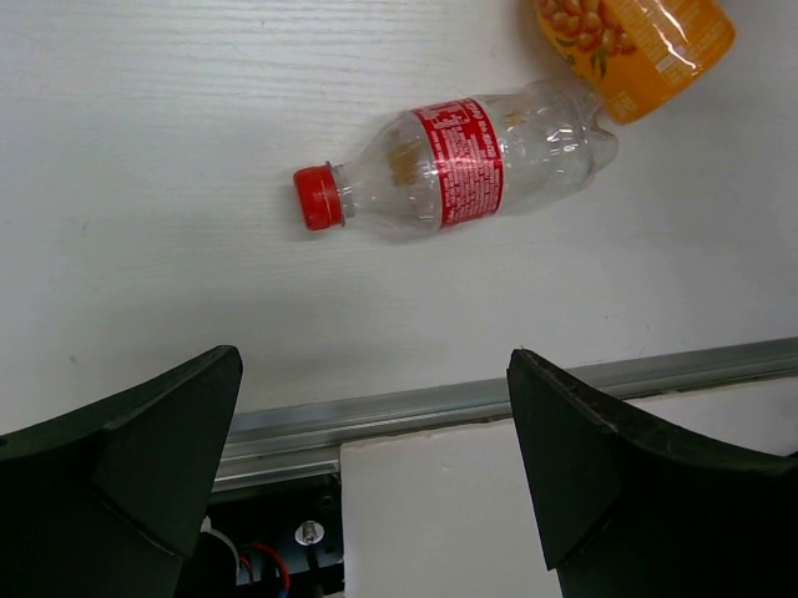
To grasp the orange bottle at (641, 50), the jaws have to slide right.
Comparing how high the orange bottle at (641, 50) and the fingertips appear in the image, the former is higher.
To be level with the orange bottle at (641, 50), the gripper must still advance 14.6cm.
